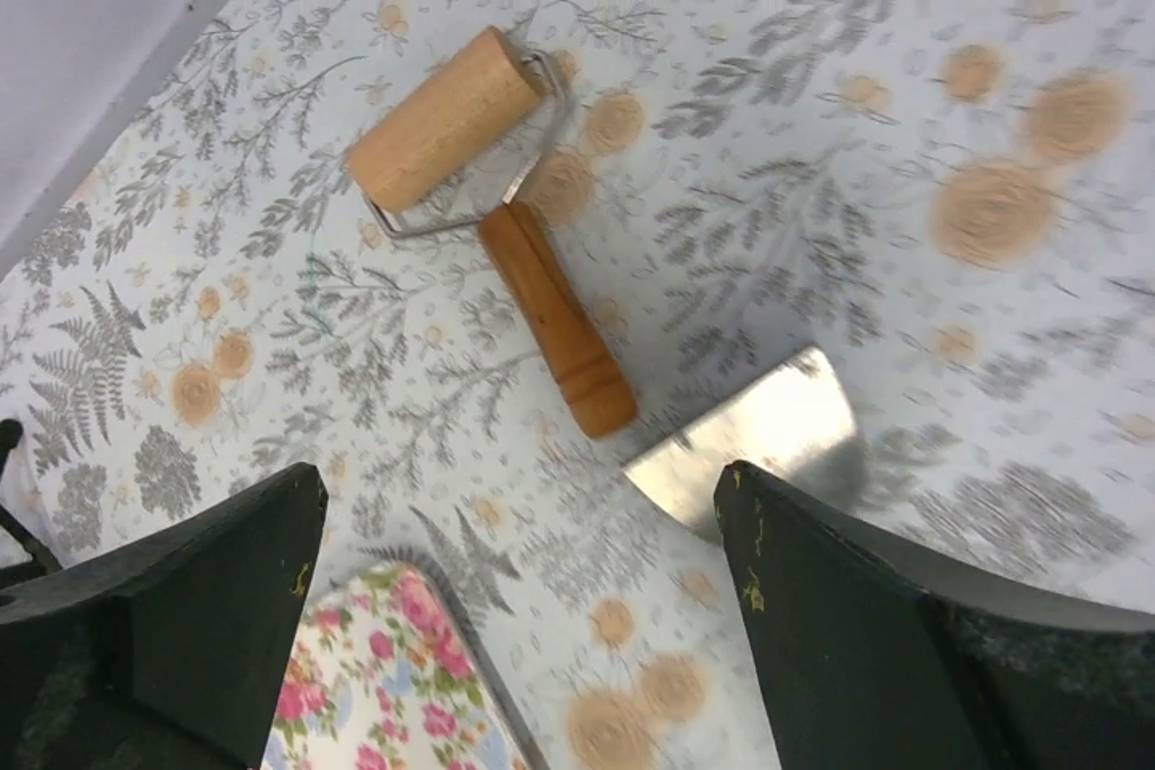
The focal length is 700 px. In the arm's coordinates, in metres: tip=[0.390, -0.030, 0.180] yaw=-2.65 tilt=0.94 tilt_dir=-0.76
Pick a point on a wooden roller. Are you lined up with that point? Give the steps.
Wooden roller: at (467, 105)
Where the gripper would land if it went straight down: (668, 434)
Gap right in the image ≈ -0.089 m
Gap up in the image ≈ 0.147 m
Image right, in the arm's axes = (cos(yaw), sin(yaw)) = (cos(-2.65), sin(-2.65)) = (-0.882, -0.472)
Image up, in the arm's axes = (-sin(yaw), cos(yaw)) = (0.472, -0.882)
Move = gap right × image right + gap up × image up = -0.089 × (-0.882, -0.472) + 0.147 × (0.472, -0.882) = (0.148, -0.088) m
Target = tip + move = (0.390, -0.030) + (0.148, -0.088) = (0.538, -0.118) m
Distance to move = √(0.148² + (-0.088)²) = 0.172 m
Lined up (within 0.02 m)? 0.172 ≥ 0.02, so no
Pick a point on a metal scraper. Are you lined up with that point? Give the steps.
Metal scraper: at (783, 425)
Where the gripper would land if it went straight down: (668, 434)
Gap right in the image ≈ 0.044 m
Gap up in the image ≈ 0.004 m
Image right, in the arm's axes = (cos(yaw), sin(yaw)) = (cos(-2.65), sin(-2.65)) = (-0.882, -0.472)
Image up, in the arm's axes = (-sin(yaw), cos(yaw)) = (0.472, -0.882)
Move = gap right × image right + gap up × image up = 0.044 × (-0.882, -0.472) + 0.004 × (0.472, -0.882) = (-0.037, -0.024) m
Target = tip + move = (0.390, -0.030) + (-0.037, -0.024) = (0.353, -0.054) m
Distance to move = √((-0.037)² + (-0.024)²) = 0.044 m
Lined up (within 0.02 m)? 0.044 ≥ 0.02, so no
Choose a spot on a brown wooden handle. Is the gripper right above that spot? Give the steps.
Brown wooden handle: at (584, 369)
Where the gripper would land if it went straight down: (668, 434)
Gap right in the image ≈ -0.038 m
Gap up in the image ≈ 0.027 m
Image right, in the arm's axes = (cos(yaw), sin(yaw)) = (cos(-2.65), sin(-2.65)) = (-0.882, -0.472)
Image up, in the arm's axes = (-sin(yaw), cos(yaw)) = (0.472, -0.882)
Move = gap right × image right + gap up × image up = -0.038 × (-0.882, -0.472) + 0.027 × (0.472, -0.882) = (0.046, -0.006) m
Target = tip + move = (0.390, -0.030) + (0.046, -0.006) = (0.436, -0.036) m
Distance to move = √(0.046² + (-0.006)²) = 0.046 m
Lined up (within 0.02 m)? 0.046 ≥ 0.02, so no
